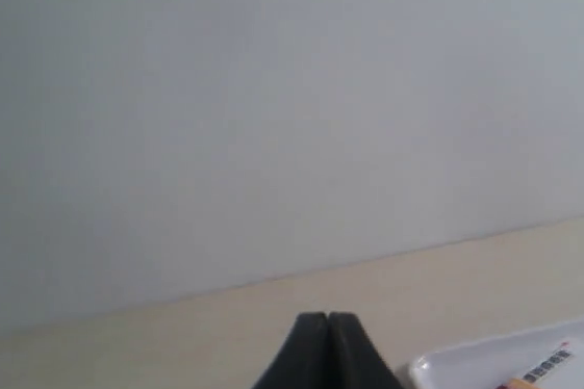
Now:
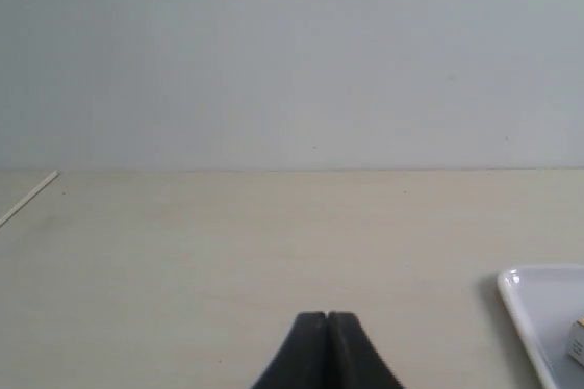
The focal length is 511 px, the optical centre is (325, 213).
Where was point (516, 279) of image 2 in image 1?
[426, 366]
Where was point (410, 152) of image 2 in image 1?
[315, 256]
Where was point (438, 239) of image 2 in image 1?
hidden
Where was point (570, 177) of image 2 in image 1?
[461, 250]
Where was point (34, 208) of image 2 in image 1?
out of view
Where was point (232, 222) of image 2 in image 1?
[147, 369]
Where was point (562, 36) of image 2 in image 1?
[419, 134]
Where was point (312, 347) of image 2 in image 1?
on the gripper
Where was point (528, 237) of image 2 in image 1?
[433, 319]
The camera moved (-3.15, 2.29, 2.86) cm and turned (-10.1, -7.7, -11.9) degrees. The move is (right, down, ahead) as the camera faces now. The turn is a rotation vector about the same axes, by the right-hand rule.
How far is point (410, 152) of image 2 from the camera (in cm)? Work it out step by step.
Match in image 1: (315, 256)
Lens distortion: small
With the camera's turn undone = (315, 256) rotated by (10.1, 7.7, 11.9) degrees = (384, 170)
Shift in x = 384 - 410 = -26 px
Pixels from centre = 384 - 325 = 59 px
Depth = (focal length * move right - pixels from centre * move ahead) / shift = (511 * (-3.15) - 59 * 2.86) / (-26) = (-1609.65 - 168.74) / (-26) = -1778.39 / (-26) = 68.4 cm
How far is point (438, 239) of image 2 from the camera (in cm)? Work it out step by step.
Match in image 1: hidden, so can't triangulate
Depth by eye ≈ 53.2 cm
